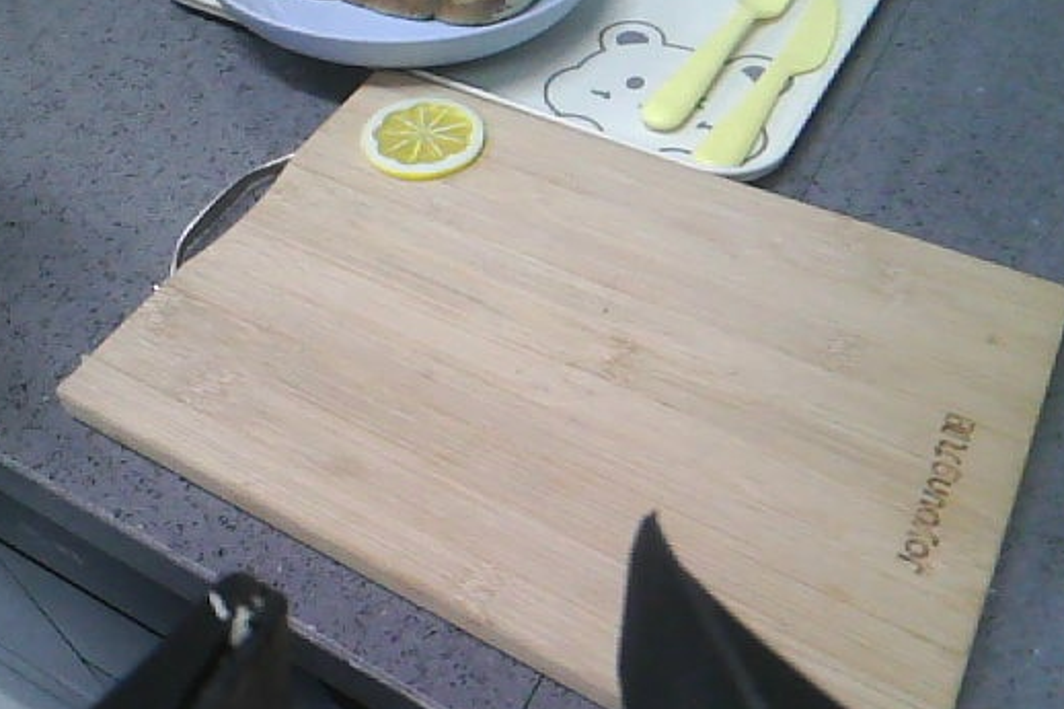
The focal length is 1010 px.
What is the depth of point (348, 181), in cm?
46.4
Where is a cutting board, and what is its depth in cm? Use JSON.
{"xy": [454, 377], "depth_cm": 39.1}
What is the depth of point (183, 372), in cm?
39.9
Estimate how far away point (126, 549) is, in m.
0.384
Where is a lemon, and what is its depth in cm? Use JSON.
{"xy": [418, 138], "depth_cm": 47.4}
